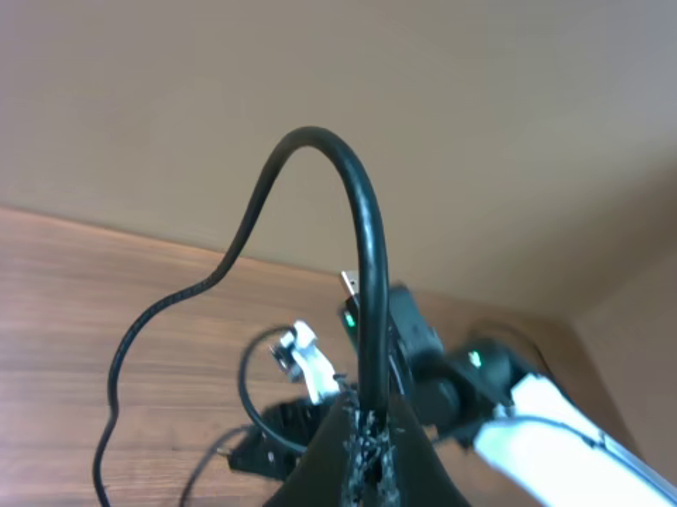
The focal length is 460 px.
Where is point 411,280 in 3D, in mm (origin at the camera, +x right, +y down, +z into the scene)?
(147, 55, 911)

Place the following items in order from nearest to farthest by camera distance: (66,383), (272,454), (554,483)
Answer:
(554,483) < (272,454) < (66,383)

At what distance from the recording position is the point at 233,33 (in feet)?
1.761

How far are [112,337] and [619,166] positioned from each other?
2.712ft

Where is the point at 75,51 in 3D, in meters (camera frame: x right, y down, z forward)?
(-0.296, -0.229, 0.540)

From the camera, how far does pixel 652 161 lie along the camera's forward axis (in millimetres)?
737

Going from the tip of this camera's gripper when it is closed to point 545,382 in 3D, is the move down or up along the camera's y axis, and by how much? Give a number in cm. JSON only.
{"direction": "down", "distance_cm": 6.6}

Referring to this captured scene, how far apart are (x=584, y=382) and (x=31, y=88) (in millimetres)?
1107

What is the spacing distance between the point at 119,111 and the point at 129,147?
52 millimetres

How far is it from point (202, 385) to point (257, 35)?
17.64 inches

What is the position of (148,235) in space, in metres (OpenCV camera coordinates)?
(-0.299, -0.028, 0.752)

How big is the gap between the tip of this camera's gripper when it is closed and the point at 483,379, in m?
0.263

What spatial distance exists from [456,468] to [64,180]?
714mm

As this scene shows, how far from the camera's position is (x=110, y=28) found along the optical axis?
52.5 cm

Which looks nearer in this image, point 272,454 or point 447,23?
point 272,454

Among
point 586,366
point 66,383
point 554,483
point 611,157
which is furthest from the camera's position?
point 586,366

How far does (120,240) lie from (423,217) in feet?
1.596

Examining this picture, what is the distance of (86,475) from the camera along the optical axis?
50.9 centimetres

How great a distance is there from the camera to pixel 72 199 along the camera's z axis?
2.255 ft

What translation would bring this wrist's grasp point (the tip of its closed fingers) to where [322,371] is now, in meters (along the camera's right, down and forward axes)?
(-0.022, 0.083, 0.362)

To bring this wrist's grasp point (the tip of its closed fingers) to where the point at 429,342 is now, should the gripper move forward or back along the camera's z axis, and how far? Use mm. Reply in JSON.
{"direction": "forward", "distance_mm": 303}

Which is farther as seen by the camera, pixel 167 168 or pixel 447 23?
pixel 167 168

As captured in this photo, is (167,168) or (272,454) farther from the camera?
(167,168)

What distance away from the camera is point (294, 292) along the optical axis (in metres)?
0.804

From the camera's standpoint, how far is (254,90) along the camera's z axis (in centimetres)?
59.1

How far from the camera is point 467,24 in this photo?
1.797ft

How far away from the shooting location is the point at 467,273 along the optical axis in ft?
2.990
